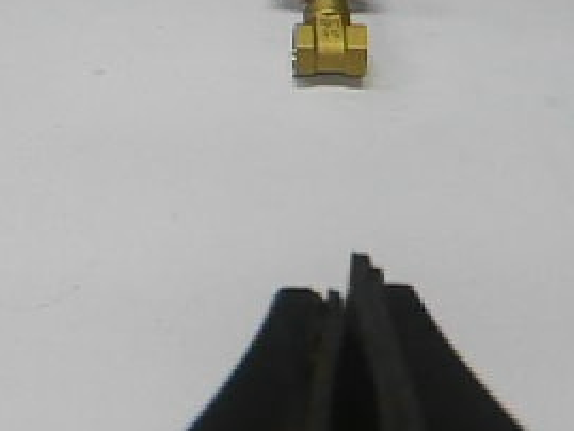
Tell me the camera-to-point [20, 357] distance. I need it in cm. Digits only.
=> 38.2
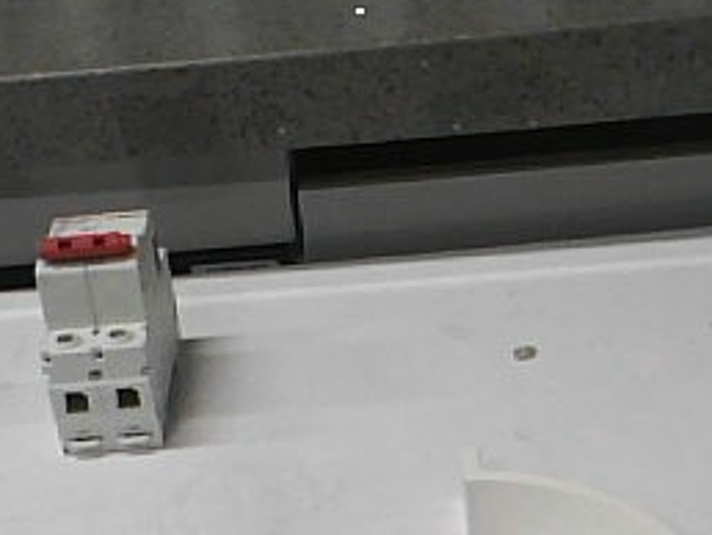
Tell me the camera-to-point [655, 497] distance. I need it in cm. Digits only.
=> 42.3
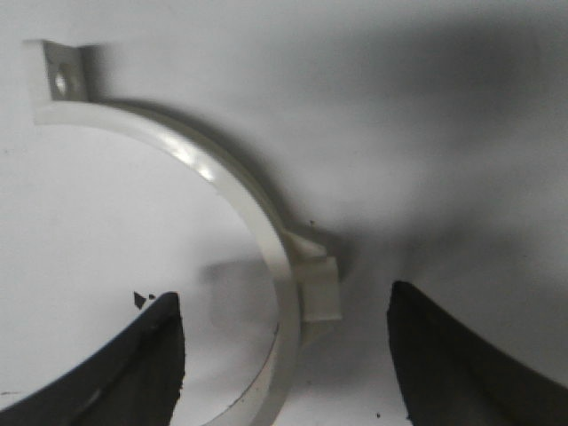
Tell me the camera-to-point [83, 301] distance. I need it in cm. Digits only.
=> 14.6
